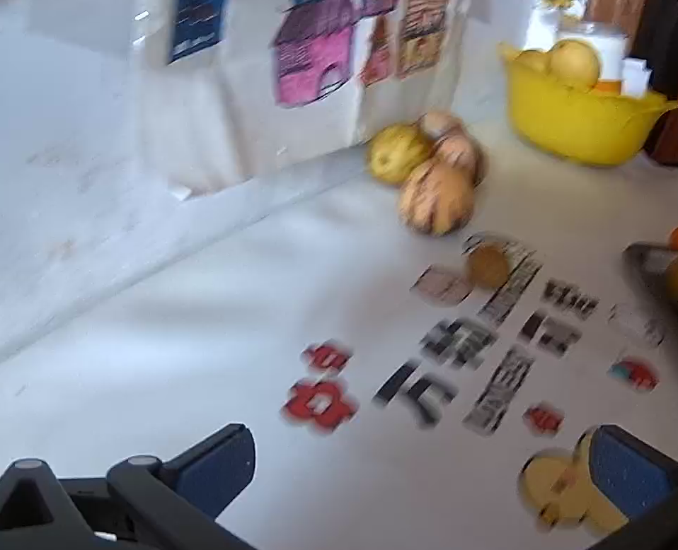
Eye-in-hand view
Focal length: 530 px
> Need to know how much deeper point (561, 10) is than point (228, 12). Roughly is fine. Tell me briefly.
Approximately 27 centimeters.
> Give the depth of point (385, 109) relative to the camera. Roughly is fine. Tell me briefly.
Depth: 42 centimeters.
> Tell me the distance from the viewpoint to point (570, 418). Roughly is fine. Tell me briefly.
Depth: 23 centimeters.
> How far off is point (176, 301) from whoever took this picture? Roughly is fine. Tell me briefly.
The camera is 27 centimeters from point (176, 301).
> Is point (193, 39) less than 10 centimeters out from the lens?
No
> For this image, determine the depth of point (469, 387). Roughly is fine. Tell me briefly.
Estimated at 24 centimeters.
